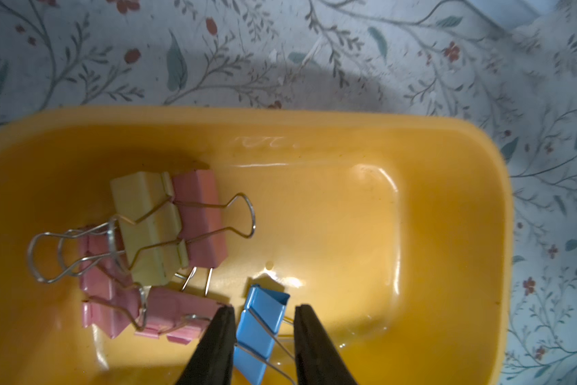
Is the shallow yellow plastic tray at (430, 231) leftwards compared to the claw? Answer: No
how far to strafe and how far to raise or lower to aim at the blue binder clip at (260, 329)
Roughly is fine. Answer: Left: 1 mm / down: 54 mm
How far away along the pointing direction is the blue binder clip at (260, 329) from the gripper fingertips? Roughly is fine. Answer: 30 mm
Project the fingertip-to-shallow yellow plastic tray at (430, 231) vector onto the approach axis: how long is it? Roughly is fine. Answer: 69 mm
